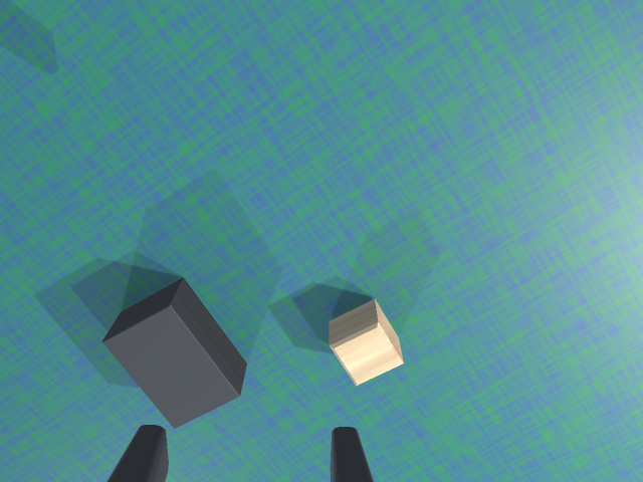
1. How far off is the point at (270,343) from the block located at (365,342)?
distance from the block located at (365,342) to the point at (270,343) is roughly 1.7 in
2. How far is the block located at (365,342) from me, looking through this camera?
The camera sees the block located at (365,342) at a depth of 8.7 in.
3. Find the depth of the point at (237,255).
The point at (237,255) has a depth from the camera of 9.0 in.
4. Range to the point at (16,263)?
The distance from the camera to the point at (16,263) comes out to 9.1 in.
5. How much distance lies between the point at (237,255) and the point at (96,48), point to point?
The distance from the point at (237,255) to the point at (96,48) is 3.3 in.
